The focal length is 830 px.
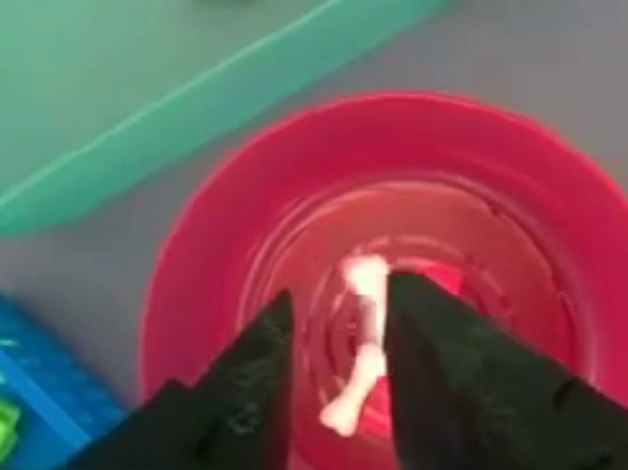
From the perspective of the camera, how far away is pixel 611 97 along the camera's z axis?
0.719 ft

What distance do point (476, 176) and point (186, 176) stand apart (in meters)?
0.082

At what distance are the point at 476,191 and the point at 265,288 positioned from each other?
6.2 centimetres

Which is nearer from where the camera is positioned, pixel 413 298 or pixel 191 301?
pixel 413 298

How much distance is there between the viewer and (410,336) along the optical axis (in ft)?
0.298

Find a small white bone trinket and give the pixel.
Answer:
(369, 367)

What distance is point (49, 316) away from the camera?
9.57 inches

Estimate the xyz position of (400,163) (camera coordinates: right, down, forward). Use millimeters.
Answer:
(21, -18, 212)

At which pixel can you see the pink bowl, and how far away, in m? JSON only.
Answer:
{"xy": [537, 214], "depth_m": 0.209}

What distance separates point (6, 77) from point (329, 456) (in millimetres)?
148

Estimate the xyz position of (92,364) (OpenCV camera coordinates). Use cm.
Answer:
(-6.5, 3.8, 24.1)

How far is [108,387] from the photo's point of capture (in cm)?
23.8

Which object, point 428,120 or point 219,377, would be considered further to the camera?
point 428,120

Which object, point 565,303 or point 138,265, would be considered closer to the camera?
point 565,303

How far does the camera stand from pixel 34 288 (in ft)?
0.801

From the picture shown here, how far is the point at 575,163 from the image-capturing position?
0.177m

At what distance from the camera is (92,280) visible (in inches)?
9.52

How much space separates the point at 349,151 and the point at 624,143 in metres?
0.072

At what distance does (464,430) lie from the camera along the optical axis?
0.078m
